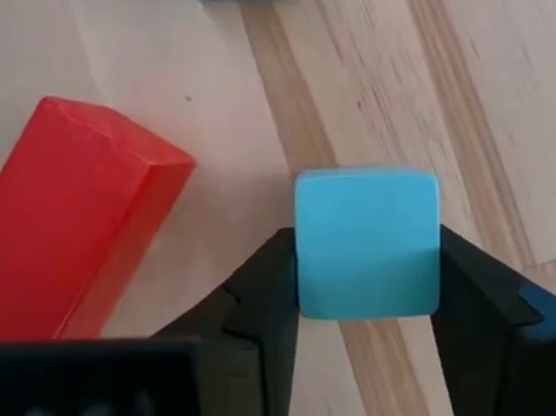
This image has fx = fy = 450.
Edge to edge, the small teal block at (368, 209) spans 0.029m.
